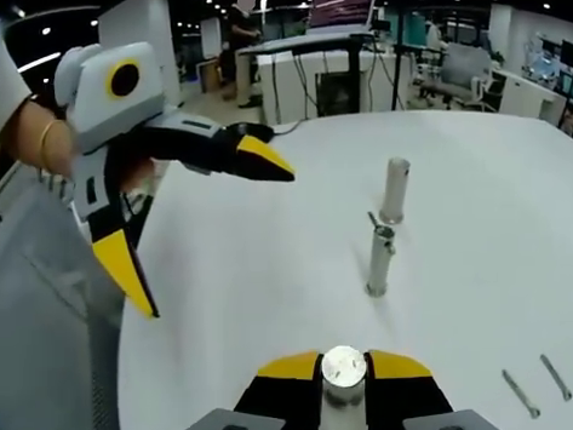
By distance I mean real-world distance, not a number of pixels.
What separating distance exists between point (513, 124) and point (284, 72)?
1.561 m

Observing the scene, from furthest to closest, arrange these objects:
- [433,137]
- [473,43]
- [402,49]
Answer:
[473,43], [402,49], [433,137]

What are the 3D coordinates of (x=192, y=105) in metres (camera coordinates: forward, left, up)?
(4.145, 1.776, 1.964)

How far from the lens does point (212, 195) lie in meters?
0.329

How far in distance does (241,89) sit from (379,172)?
3.531 meters

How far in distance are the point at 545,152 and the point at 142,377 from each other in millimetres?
780

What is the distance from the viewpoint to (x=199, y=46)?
4418 millimetres

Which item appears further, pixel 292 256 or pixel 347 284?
pixel 292 256

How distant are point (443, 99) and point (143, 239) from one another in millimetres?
2726

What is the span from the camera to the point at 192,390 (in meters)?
0.145

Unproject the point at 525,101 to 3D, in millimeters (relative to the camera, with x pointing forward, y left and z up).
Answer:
(1891, -2789, 1559)

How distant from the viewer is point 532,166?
0.987ft

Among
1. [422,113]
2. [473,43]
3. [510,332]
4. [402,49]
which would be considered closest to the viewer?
[510,332]

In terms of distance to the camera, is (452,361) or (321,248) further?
(321,248)

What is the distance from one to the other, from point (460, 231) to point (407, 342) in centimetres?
13.7

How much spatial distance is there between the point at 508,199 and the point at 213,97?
4.901 metres

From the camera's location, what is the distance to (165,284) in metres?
0.226

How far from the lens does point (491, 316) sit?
0.142 m

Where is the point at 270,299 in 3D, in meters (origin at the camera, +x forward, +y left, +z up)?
(0.197, 0.014, -0.067)

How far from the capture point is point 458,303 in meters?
0.160

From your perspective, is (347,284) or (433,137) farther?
(433,137)

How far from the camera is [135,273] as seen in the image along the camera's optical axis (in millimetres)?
131

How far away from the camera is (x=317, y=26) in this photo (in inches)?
24.86
